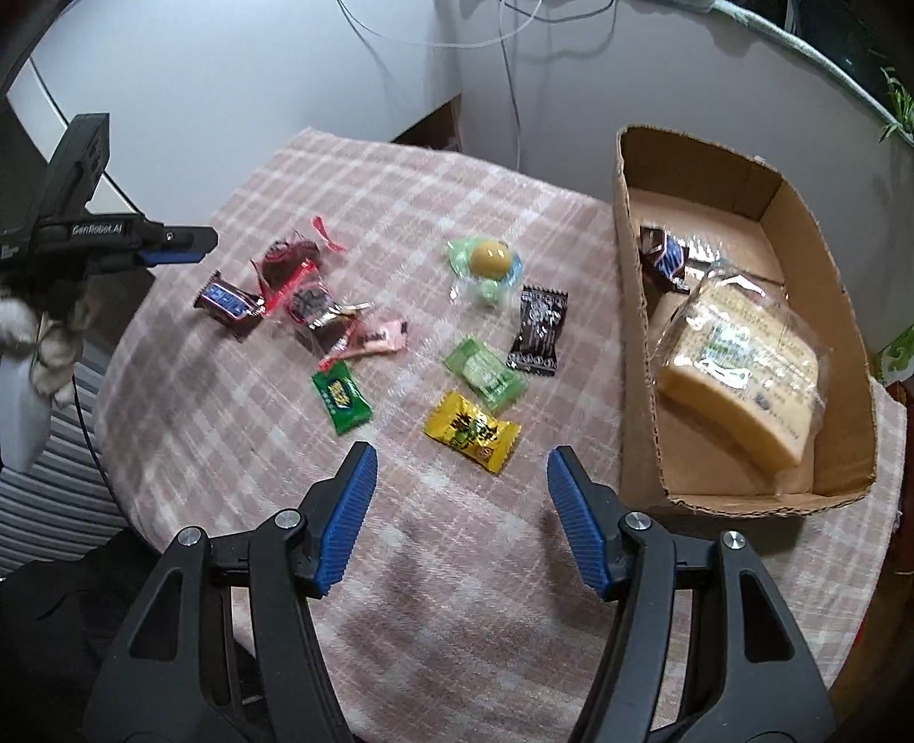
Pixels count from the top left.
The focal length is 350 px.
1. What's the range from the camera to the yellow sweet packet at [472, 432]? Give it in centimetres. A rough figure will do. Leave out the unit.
18
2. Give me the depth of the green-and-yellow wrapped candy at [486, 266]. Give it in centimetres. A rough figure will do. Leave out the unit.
22
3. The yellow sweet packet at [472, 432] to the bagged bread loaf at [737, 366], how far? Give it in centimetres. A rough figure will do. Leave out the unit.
15
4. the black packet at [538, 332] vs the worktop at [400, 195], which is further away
worktop
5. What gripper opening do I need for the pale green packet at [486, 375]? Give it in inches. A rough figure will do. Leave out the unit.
1
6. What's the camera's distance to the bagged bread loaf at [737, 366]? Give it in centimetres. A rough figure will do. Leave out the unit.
14
